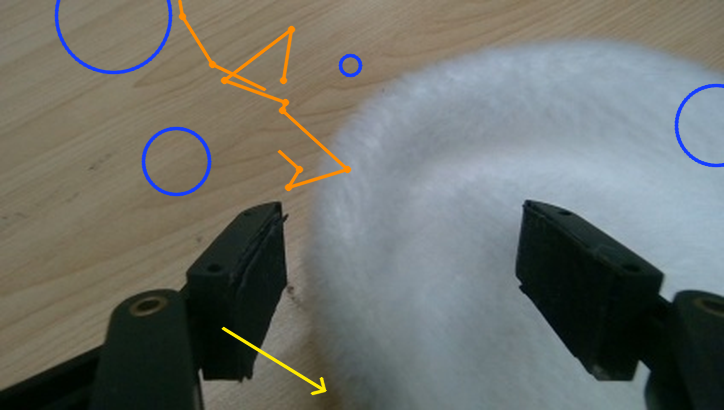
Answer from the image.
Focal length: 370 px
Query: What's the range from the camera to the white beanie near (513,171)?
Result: ~15.3 cm.
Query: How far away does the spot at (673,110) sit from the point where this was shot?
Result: ~16.0 cm.
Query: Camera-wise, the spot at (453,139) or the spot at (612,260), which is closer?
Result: The spot at (612,260).
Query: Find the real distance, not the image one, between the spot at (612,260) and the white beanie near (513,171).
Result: ~8.8 cm.
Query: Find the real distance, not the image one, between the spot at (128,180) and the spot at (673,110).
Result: ~23.6 cm.
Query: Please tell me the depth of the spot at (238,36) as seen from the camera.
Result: ~17.5 cm.
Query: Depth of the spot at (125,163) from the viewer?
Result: ~15.5 cm.
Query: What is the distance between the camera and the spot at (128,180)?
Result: ~15.3 cm.
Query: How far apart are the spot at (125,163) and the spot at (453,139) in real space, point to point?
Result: ~13.9 cm.
